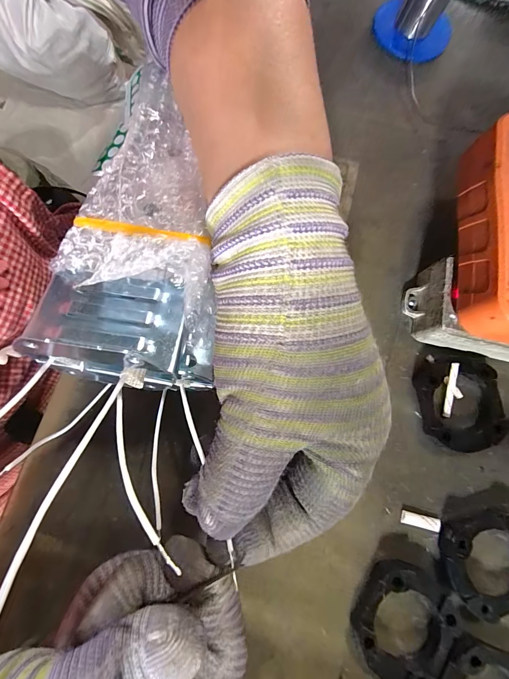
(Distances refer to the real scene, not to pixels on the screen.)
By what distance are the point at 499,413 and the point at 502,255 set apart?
0.342 feet

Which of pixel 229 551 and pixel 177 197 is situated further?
pixel 177 197

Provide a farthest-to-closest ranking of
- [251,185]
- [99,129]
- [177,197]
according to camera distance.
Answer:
[99,129] > [177,197] > [251,185]

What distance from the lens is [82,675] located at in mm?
103

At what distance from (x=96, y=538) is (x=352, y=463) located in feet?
0.543

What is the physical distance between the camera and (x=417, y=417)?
213mm

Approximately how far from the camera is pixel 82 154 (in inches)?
39.89

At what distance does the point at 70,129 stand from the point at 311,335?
1.347 meters

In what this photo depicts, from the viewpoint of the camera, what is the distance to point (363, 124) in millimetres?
238

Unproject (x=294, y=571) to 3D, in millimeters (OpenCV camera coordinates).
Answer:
(23, 139, 196)

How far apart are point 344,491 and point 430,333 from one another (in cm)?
12.2

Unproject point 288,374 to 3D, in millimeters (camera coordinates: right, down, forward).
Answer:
(10, 10, 92)

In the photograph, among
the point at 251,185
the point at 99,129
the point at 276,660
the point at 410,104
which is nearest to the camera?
the point at 251,185

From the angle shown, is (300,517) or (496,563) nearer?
(300,517)

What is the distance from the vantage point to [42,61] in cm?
79.4

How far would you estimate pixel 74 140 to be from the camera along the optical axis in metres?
0.992

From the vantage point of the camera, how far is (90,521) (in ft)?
0.611

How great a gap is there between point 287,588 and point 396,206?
269 millimetres

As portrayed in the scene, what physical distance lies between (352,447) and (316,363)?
0.043 metres

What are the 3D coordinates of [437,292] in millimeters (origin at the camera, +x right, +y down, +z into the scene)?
(113, -31, 194)

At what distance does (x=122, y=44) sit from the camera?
966 millimetres

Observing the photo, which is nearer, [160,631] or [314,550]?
[160,631]

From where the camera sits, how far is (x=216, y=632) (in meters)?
0.121
